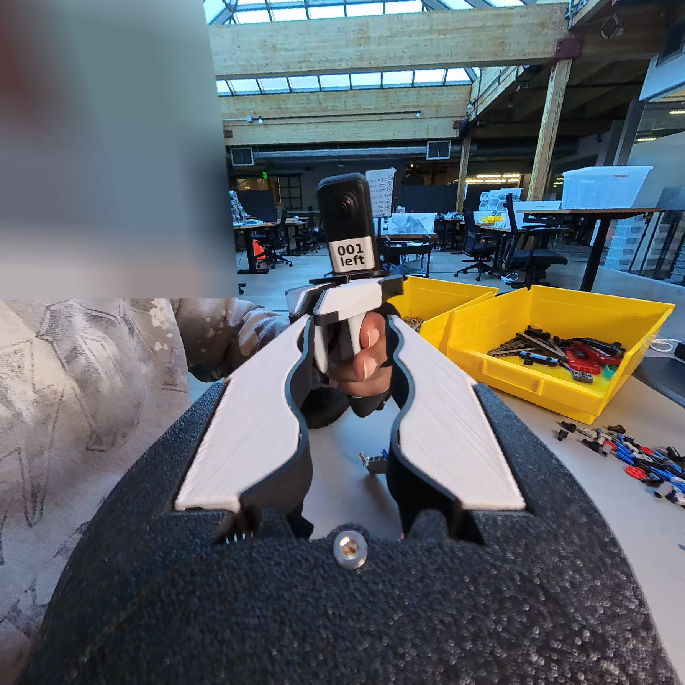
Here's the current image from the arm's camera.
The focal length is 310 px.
[request] What's the difference between how far the spot at pixel (635, 20) is and how far the spot at pixel (235, 320) is from the camera? Measure in meters. A rough figure will do.
[reply] by 3.59 metres
[request] What depth does the camera see the spot at pixel (480, 236) at? Measure in meters. A rough figure will do.
[reply] The depth is 4.40 metres.
[request] Distance from camera: which is greater, the spot at pixel (324, 370) or the spot at pixel (151, 478)?
[reply] The spot at pixel (324, 370) lies farther out.
